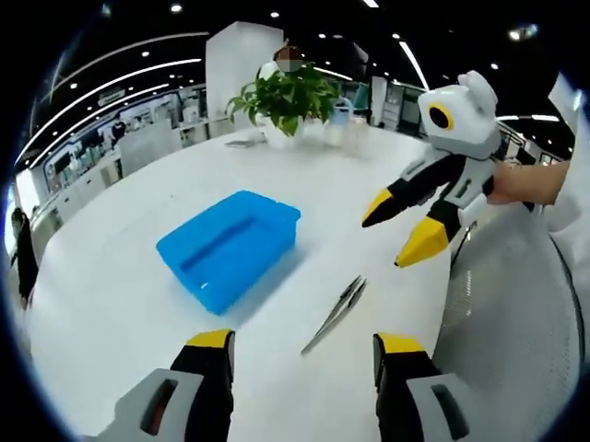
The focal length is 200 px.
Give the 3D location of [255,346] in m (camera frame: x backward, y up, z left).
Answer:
(-0.171, -0.110, 0.051)

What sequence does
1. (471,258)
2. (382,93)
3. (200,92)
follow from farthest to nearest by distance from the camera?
(382,93) → (200,92) → (471,258)

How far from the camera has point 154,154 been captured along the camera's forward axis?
3.515 feet

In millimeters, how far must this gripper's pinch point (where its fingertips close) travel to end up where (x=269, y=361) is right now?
86

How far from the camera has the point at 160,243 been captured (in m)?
0.201

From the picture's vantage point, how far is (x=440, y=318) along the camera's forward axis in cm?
19.0

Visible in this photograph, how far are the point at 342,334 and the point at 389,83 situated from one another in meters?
6.336

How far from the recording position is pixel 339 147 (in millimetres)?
704

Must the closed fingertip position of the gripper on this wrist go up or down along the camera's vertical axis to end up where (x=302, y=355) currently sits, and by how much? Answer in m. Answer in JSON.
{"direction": "down", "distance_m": 0.058}

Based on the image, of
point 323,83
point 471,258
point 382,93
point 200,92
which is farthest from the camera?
point 382,93

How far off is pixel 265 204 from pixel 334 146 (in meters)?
0.556

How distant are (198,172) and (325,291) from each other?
530 mm

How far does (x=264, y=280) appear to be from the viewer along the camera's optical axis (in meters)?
0.236

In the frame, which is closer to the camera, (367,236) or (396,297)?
(396,297)

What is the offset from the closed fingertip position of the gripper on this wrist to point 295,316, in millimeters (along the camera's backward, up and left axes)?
(-85, -27, 15)

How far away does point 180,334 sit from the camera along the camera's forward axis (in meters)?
0.168

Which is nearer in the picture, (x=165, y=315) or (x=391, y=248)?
(x=165, y=315)

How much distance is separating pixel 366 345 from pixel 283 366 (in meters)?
0.087

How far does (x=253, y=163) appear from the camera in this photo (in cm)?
55.1

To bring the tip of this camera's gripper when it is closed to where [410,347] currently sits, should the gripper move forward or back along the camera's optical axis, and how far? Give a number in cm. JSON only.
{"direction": "back", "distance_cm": 3.6}

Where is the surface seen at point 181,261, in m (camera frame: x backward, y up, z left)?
(-0.234, -0.032, 0.177)

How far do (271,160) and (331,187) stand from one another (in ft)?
0.814

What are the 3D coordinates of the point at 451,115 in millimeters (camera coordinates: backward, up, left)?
(-105, 104, -123)

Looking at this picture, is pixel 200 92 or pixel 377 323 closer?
pixel 377 323

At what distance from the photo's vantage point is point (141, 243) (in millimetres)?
273

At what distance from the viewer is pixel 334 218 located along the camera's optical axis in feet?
1.105

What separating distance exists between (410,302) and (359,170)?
417 mm
